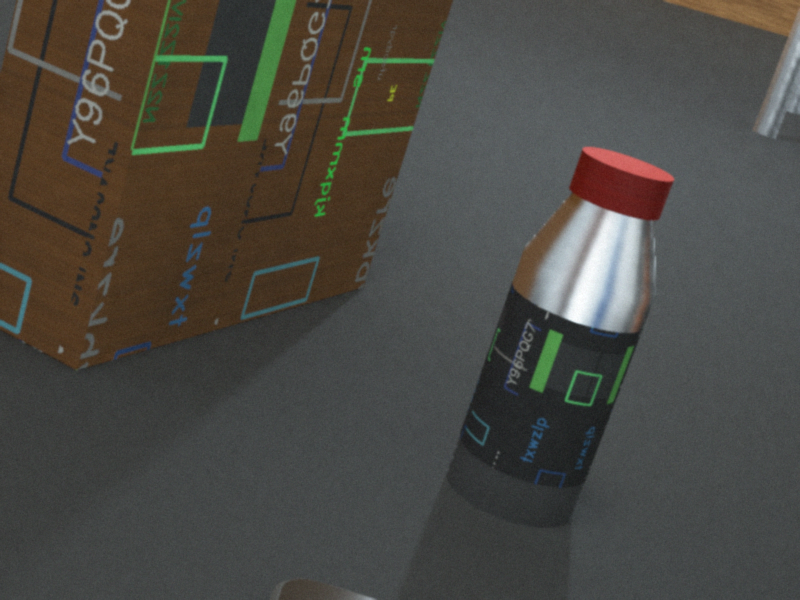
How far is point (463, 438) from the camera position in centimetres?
47.2

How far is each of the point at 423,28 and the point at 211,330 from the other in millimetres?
157

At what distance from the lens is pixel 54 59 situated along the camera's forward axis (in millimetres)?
456

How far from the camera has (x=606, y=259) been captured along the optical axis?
0.440 metres

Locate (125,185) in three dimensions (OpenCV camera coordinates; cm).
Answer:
(-8.6, -3.6, 45.2)

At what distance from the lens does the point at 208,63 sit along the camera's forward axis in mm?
465

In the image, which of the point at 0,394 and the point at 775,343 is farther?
the point at 775,343

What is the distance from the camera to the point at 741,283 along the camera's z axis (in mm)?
892

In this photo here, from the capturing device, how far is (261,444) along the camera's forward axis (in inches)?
18.16

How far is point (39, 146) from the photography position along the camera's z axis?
464mm

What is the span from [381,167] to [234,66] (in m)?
0.143

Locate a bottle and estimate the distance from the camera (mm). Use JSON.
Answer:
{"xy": [563, 345], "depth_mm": 445}

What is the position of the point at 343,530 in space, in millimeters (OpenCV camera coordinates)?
(-17, 68, 423)

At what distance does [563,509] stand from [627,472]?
0.074 meters

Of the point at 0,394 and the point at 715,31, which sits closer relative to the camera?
the point at 0,394

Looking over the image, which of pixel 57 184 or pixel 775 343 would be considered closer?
pixel 57 184

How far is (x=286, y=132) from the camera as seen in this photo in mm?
529

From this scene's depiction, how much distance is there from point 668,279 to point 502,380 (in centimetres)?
40.8
